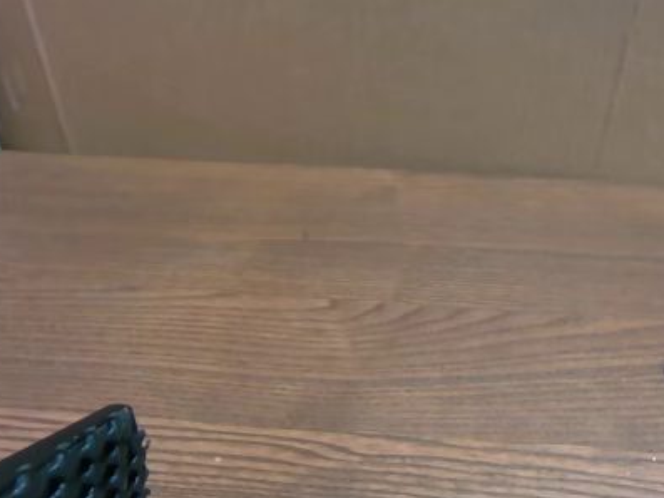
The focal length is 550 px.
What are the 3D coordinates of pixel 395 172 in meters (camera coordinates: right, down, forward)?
(0.073, -0.086, 0.612)

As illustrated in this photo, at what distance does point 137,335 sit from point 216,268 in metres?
0.089

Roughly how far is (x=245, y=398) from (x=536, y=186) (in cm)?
39.4

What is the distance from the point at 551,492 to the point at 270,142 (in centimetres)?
49.9

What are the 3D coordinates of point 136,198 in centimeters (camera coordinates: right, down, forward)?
(-19.6, -5.2, 58.1)

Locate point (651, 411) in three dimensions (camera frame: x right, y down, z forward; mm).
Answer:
(187, 96, 297)

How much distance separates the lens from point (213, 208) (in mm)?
554

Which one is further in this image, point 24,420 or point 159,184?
point 159,184

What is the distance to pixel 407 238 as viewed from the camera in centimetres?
48.4

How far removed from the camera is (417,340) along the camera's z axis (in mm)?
366

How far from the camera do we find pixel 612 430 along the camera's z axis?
0.950 ft

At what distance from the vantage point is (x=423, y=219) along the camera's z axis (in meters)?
0.514

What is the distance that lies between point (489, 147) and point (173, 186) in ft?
1.136

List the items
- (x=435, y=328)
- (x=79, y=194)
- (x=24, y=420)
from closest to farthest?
(x=24, y=420) → (x=435, y=328) → (x=79, y=194)

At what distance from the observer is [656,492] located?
255 mm

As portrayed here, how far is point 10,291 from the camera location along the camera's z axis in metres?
0.445

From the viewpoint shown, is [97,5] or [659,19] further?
[97,5]

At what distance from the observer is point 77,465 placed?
0.282ft

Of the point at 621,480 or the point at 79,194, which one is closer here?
the point at 621,480

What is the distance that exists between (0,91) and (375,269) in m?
0.567

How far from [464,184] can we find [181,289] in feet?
1.027

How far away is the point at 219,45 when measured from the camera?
0.611 metres

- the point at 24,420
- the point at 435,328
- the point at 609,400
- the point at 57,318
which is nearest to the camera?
the point at 609,400
